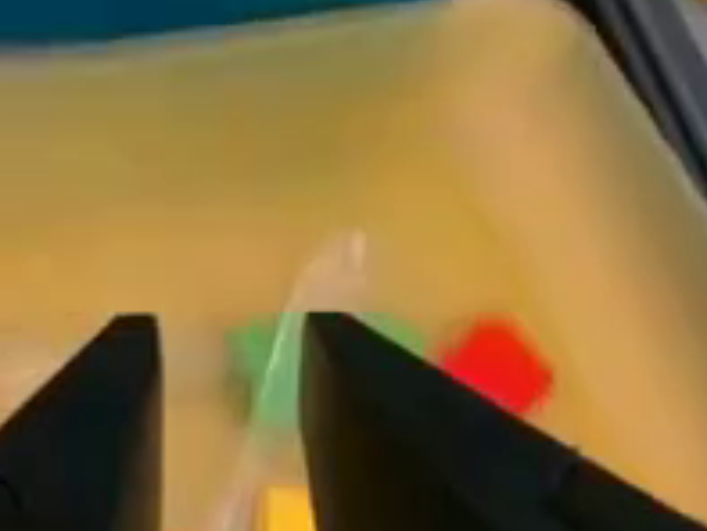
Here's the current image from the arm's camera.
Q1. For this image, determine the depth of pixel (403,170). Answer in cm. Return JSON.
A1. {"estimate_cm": 40.5}

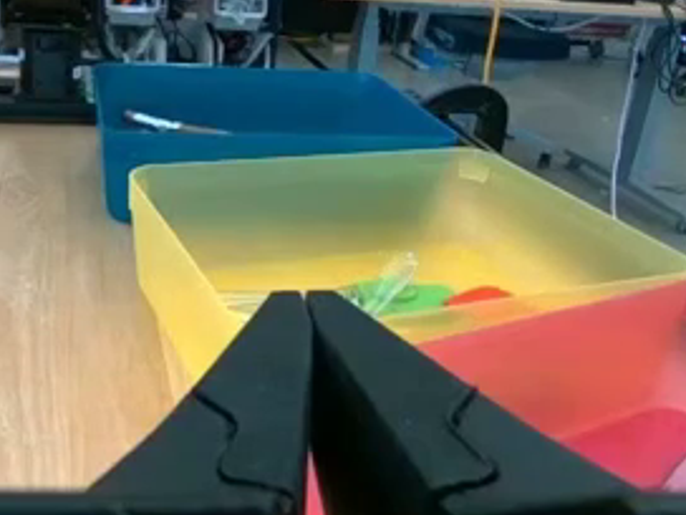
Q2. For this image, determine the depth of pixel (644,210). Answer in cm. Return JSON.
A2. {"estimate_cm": 314.3}

